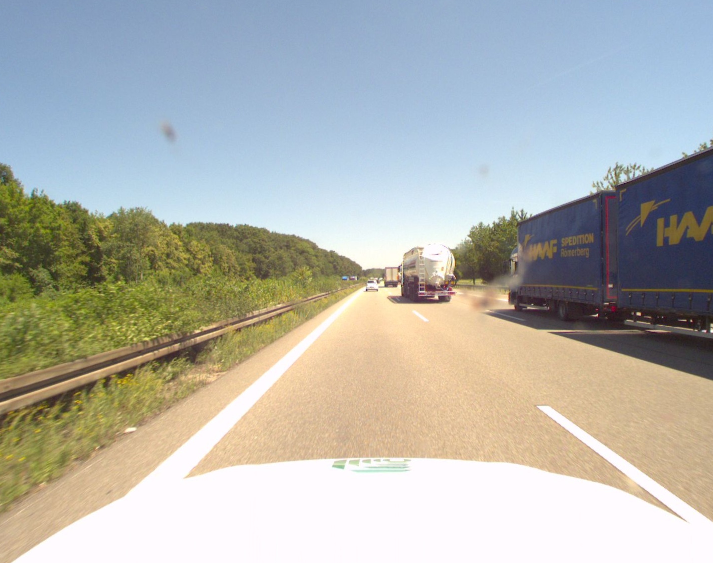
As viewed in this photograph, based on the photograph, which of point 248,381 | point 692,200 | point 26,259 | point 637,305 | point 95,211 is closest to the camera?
point 248,381

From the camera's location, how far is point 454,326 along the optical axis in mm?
15464

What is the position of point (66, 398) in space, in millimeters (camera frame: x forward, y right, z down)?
(5318, -3113, 1241)

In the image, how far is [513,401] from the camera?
5916mm

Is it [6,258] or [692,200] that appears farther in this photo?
[6,258]

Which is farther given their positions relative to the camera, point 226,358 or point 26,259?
point 26,259

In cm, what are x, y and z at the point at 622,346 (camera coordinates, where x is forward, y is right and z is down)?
(1039, 574, 138)

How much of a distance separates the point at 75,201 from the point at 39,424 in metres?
76.6

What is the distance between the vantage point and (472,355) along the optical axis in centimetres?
947

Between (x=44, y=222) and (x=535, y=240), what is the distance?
52.6 metres

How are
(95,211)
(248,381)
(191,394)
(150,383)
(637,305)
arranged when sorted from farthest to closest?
(95,211)
(637,305)
(248,381)
(191,394)
(150,383)

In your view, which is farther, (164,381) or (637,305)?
(637,305)

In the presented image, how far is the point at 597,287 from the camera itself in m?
13.9

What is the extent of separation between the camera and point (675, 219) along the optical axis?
410 inches

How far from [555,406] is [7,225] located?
187 feet

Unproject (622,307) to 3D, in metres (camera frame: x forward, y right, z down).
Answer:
(12.75, 7.05, 0.68)

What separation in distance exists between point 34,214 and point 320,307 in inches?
1628

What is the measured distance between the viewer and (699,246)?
31.7 ft

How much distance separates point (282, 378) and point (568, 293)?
1179 centimetres

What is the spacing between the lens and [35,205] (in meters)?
50.8

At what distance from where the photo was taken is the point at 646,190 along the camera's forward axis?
37.7 ft

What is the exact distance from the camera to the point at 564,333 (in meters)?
13.1

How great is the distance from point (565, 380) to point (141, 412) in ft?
18.7
